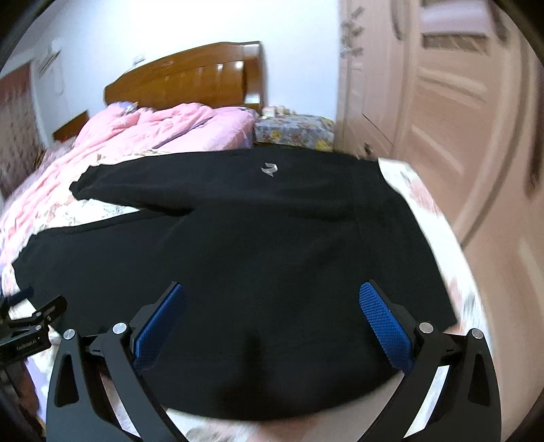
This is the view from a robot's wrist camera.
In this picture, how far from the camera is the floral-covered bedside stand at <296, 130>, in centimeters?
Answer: 132.1
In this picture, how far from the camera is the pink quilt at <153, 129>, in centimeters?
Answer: 97.6
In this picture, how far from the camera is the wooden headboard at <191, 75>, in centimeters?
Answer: 129.2
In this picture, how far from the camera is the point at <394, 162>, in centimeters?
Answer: 43.3
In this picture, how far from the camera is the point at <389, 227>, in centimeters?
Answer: 24.7
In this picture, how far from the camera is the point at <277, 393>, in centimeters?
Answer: 12.6
